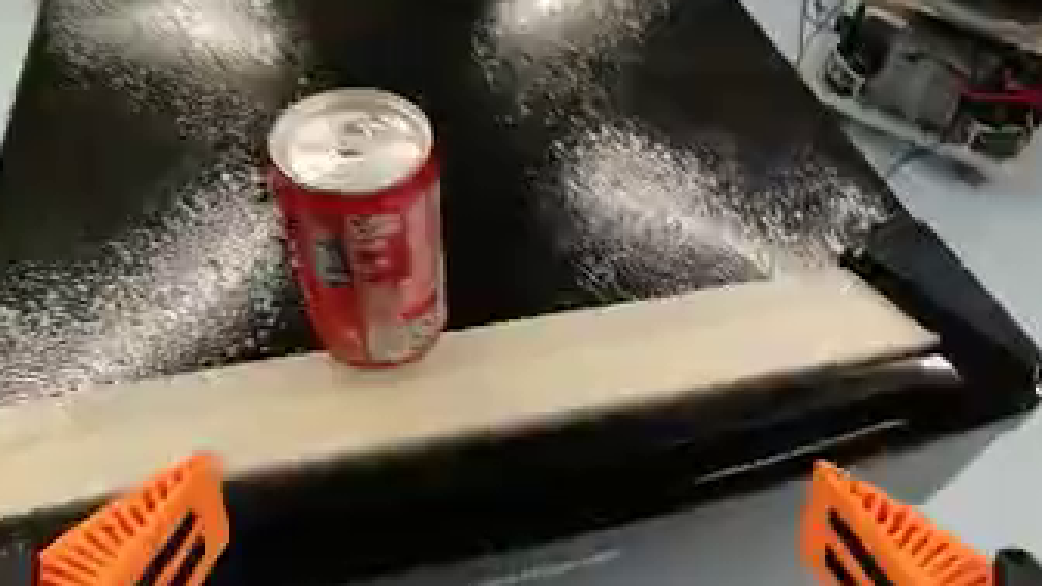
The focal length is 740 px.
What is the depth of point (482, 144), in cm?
42.2
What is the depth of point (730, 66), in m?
0.48
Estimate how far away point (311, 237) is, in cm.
26.3
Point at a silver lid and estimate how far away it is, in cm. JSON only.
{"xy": [355, 141], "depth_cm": 25.9}
